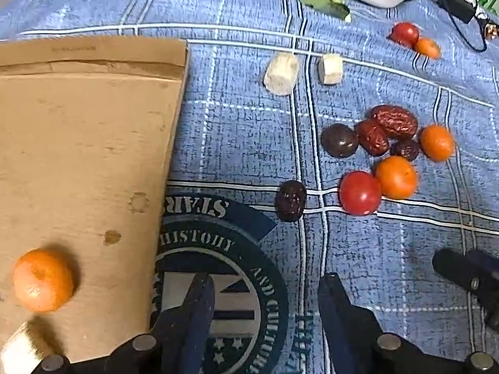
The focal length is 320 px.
What's the distance from my viewpoint to the cardboard box at pixel 50,145? No need to be exact.
Approx. 192 mm.
What's the distance from my viewpoint to the tomato at pixel 361,193? No need to be exact.
Approx. 204 mm.
What's the distance from my viewpoint to the small dark round fruit at pixel 338,138? No need to be exact.
Approx. 228 mm.
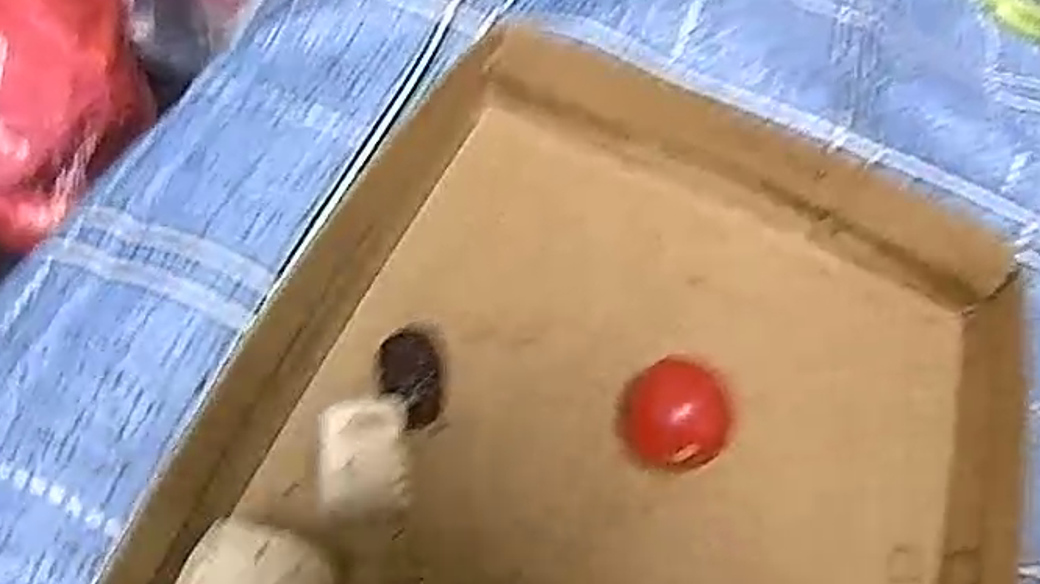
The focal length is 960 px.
What's the distance from my viewpoint to the box at pixel 576,220? No need to be exact.
Approx. 315 mm.
What's the distance from my viewpoint to the tomato at pixel 672,417? No need to be exact.
Approx. 250 mm.
